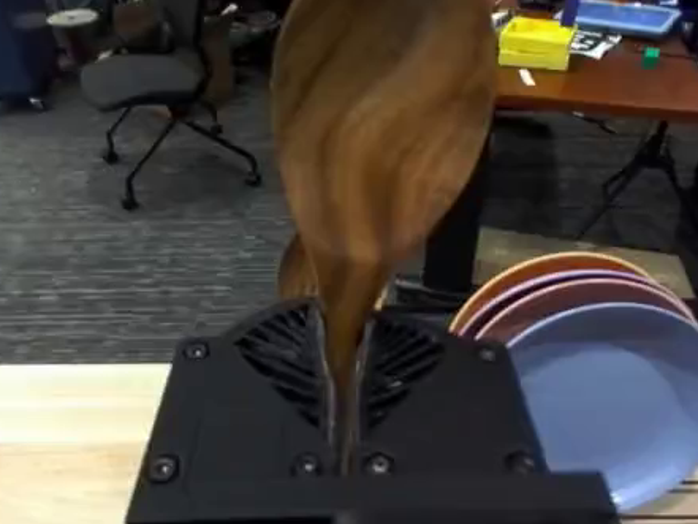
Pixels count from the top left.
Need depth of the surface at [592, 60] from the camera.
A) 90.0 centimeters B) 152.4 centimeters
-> B) 152.4 centimeters
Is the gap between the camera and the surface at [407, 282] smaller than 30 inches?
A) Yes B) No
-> B) No
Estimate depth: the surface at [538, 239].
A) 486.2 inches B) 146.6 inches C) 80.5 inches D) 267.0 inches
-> C) 80.5 inches
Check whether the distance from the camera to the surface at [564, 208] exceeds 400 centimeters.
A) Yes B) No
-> B) No
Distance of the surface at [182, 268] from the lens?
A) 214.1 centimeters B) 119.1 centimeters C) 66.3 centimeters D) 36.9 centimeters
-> A) 214.1 centimeters
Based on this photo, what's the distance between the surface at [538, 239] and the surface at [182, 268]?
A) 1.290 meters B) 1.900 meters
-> A) 1.290 meters
